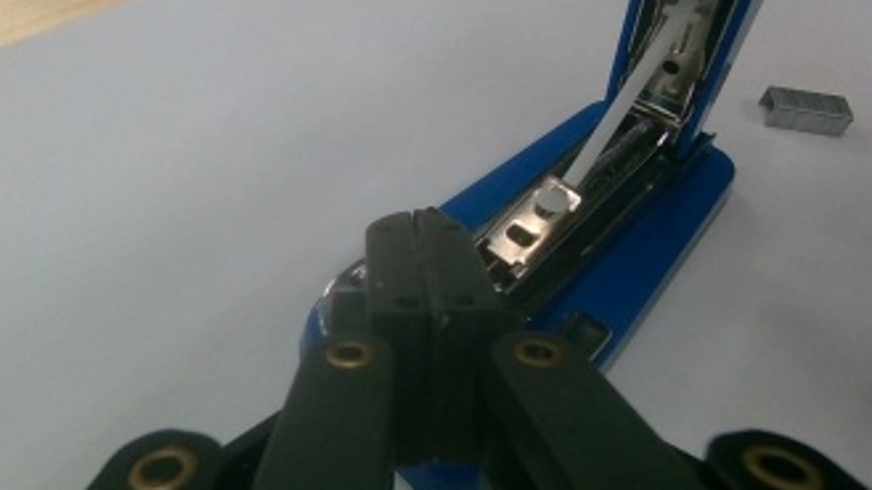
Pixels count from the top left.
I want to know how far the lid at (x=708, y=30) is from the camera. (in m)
About 0.13 metres

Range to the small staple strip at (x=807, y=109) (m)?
About 0.19 metres

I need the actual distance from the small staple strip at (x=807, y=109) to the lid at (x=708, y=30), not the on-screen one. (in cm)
About 9 centimetres

